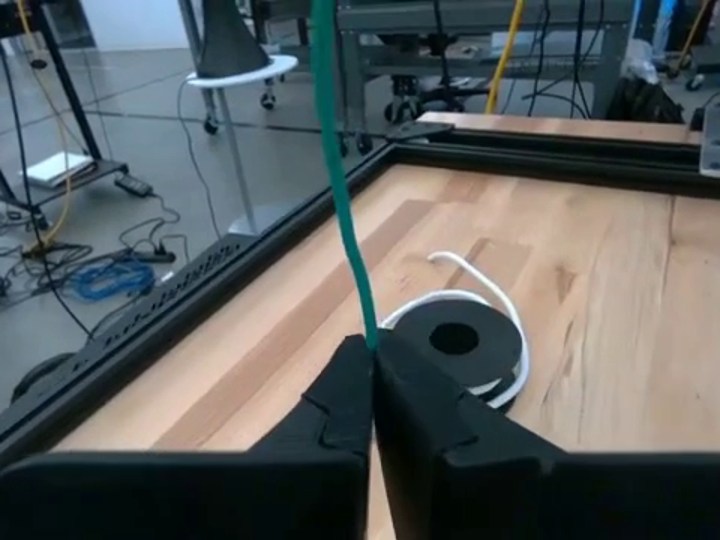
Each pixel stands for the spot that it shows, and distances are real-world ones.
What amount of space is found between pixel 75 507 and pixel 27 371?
1.76 meters

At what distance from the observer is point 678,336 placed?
29.4 centimetres

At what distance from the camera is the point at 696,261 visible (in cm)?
35.2

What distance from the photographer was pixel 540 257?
374mm

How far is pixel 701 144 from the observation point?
46.2 centimetres

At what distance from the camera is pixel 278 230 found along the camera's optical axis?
0.41 m

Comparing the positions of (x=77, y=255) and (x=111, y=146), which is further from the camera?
(x=111, y=146)

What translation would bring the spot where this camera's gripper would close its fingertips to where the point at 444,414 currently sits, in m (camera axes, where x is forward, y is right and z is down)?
(-0.041, 0.010, 0.000)

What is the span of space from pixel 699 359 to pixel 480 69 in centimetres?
223.5

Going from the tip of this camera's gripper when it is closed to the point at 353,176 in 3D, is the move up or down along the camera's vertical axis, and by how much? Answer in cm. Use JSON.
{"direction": "up", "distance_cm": 11.4}

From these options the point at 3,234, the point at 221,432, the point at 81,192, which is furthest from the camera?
the point at 81,192

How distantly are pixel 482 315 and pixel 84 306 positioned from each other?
1759 millimetres

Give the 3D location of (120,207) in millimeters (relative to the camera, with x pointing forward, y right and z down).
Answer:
(2367, -1209, -315)

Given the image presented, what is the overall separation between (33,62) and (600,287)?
8.373 ft

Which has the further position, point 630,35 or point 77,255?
point 77,255

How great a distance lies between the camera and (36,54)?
7.146ft

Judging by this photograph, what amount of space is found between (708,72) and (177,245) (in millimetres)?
2914

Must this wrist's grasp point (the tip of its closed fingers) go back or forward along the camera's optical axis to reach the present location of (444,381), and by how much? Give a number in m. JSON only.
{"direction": "back", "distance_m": 0.029}

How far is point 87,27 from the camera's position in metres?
4.49

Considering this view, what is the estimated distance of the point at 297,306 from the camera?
35.1 cm

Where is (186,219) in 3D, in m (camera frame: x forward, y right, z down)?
(2.179, -0.797, -0.231)

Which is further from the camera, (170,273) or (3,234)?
(3,234)

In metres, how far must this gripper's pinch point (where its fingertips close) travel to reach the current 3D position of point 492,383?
0.15

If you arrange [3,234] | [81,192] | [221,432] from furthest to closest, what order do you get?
1. [81,192]
2. [3,234]
3. [221,432]

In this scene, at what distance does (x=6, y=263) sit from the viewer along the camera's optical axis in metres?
2.01

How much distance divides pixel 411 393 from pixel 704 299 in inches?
12.60

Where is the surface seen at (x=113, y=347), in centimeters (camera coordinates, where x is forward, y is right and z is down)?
(30.2, -16.0, 5.0)
